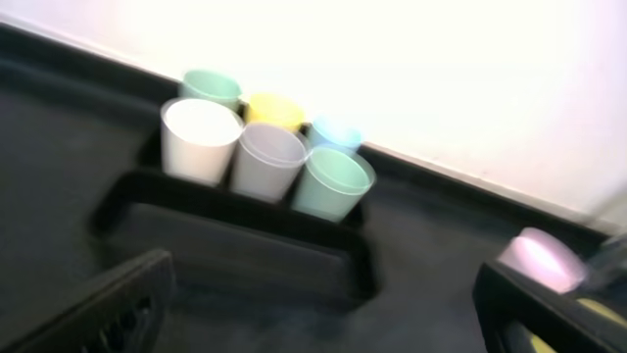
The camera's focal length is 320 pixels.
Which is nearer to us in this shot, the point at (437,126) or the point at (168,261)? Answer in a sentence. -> The point at (168,261) sits closer.
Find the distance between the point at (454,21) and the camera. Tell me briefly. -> 17.9 in, roughly.
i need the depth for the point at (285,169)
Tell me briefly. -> 13.7 in.
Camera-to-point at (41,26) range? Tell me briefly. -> About 16.8 in from the camera.
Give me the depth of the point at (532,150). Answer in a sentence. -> The camera is 23.5 in from the point at (532,150).
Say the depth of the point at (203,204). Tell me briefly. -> 13.4 in or so.
